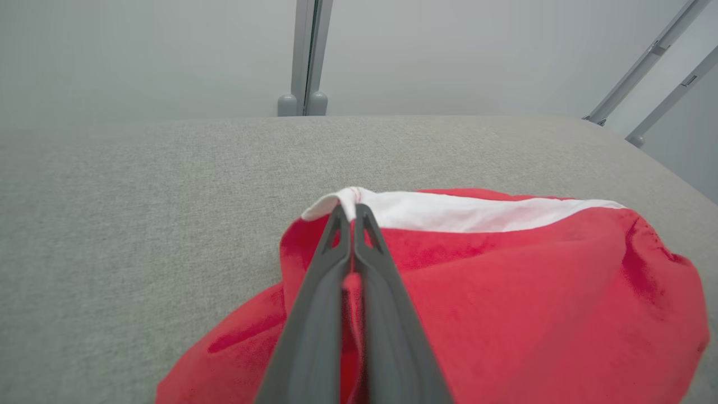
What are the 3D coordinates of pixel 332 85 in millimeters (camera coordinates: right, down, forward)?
(-55, -233, 589)

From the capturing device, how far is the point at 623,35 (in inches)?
30.27

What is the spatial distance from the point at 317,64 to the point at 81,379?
1.801 ft

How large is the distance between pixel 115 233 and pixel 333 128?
7.76 inches

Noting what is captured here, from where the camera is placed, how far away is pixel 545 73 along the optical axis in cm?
77.2

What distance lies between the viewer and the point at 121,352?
0.394ft

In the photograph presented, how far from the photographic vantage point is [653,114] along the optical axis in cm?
91.1

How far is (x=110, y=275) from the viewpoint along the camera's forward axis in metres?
0.142

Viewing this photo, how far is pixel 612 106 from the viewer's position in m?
0.993

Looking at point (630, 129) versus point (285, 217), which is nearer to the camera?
point (285, 217)

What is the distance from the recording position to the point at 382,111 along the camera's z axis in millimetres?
683

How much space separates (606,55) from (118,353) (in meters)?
1.218

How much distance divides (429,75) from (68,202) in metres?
0.667

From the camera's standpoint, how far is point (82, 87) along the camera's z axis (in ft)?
1.373

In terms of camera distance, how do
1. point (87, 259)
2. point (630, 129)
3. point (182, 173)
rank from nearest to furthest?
point (87, 259) < point (182, 173) < point (630, 129)

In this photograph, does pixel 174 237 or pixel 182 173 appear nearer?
pixel 174 237

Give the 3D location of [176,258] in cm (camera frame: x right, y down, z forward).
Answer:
(-10.4, 3.7, 15.6)

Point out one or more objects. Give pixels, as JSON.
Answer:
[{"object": "garment", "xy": [533, 303]}]
